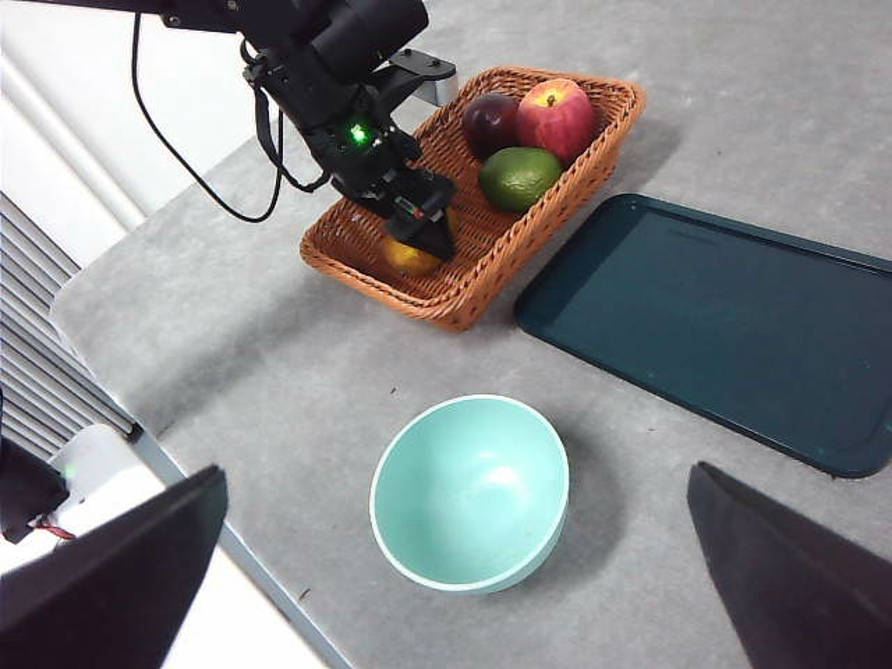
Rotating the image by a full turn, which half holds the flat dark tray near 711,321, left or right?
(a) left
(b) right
b
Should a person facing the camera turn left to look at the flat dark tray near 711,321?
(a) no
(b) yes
b
